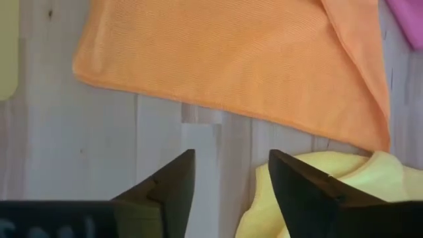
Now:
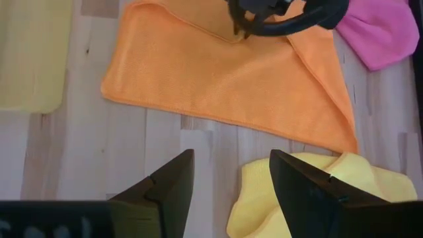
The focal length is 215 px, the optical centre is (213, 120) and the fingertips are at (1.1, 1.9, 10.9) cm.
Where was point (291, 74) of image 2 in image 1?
[322, 52]
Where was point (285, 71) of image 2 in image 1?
[315, 48]
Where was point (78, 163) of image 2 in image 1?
[48, 166]
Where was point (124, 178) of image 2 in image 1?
[111, 184]
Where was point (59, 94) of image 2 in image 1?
[15, 74]
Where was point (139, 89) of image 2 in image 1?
[126, 68]
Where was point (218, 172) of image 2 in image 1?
[227, 174]
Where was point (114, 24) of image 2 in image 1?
out of view
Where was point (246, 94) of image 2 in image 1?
[265, 78]
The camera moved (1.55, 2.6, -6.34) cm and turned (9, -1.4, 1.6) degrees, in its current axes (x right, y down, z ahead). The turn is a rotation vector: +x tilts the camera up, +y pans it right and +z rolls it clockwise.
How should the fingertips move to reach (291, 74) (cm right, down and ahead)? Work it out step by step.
Same point in image 1: (322, 52)
Lens distortion: small
Without the rotation = (322, 52) rotated by (-9, 1.4, -1.6) degrees = (323, 84)
Parallax in x = 323 - 291 = 32 px
Pixels from centre = 323 - 213 = 110 px
Depth = (focal length × move right - pixels from centre × move ahead) / parallax = (215 × 1.55 - 110 × (-6.34)) / 32 = (333.25 - (-697.4)) / 32 = 1030.65 / 32 = 32.2 cm
Right of the camera = (x - centre x) × depth / focal length = (291 - 213) × 32.2 / 215 = 11.7 cm
Down from the camera = (y - centre y) × depth / focal length = (74 - 120) × 32.2 / 215 = -6.9 cm
From the fingertips = (right, down, depth) - fingertips = (11.7, -6.9, 32.2) - (1.1, 1.9, 10.9) = (10.6, -8.8, 21.3) cm
If I closed now, would that point be between the fingertips? no
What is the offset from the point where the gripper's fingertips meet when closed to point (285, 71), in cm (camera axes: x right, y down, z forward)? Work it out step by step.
Same point in image 1: (315, 48)
Lens distortion: small
Without the rotation = (315, 48) rotated by (-9, 1.4, -1.6) degrees = (316, 81)
Parallax in x = 316 - 285 = 31 px
Pixels from centre = 316 - 213 = 103 px
Depth = (focal length × move right - pixels from centre × move ahead) / parallax = (215 × 1.55 - 103 × (-6.34)) / 31 = (333.25 - (-653.02)) / 31 = 986.27 / 31 = 31.8 cm
Right of the camera ≈ 10.8 cm
Down from the camera ≈ -7.3 cm
From the fingertips = (right, down, depth) - fingertips = (10.8, -7.3, 31.8) - (1.1, 1.9, 10.9) = (9.7, -9.2, 20.9) cm
If I closed now, would that point be between the fingertips? no
